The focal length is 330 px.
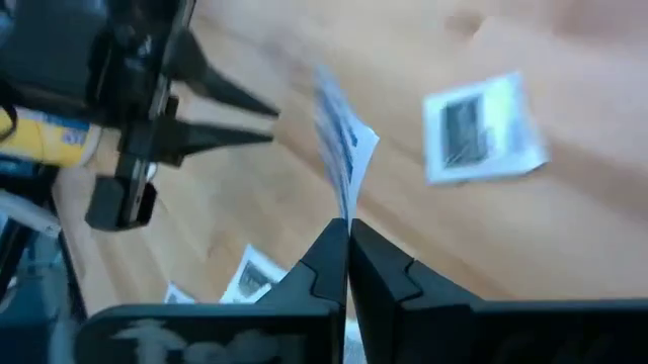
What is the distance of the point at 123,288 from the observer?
36.1cm

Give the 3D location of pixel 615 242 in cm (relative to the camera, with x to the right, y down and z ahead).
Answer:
(12.1, 2.6, 13.5)

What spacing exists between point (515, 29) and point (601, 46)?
3.9 cm

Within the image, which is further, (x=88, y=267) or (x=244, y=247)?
(x=88, y=267)

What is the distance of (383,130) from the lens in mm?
209

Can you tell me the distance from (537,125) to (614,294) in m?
0.079

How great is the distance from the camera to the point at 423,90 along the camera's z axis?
19.8 centimetres

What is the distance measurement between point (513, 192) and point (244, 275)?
0.629ft

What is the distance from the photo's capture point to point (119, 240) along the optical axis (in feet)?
1.267

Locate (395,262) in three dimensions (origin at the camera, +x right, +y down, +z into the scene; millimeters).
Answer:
(16, 18, 74)

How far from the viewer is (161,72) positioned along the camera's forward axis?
20.7 centimetres

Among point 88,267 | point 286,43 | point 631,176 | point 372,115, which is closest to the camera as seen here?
point 631,176

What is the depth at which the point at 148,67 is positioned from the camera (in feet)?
0.654

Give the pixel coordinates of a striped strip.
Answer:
(342,152)

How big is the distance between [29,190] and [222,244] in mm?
473

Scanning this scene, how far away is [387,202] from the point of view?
19.9 centimetres

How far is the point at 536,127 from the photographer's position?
6.26 inches

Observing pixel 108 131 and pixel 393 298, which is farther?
pixel 108 131
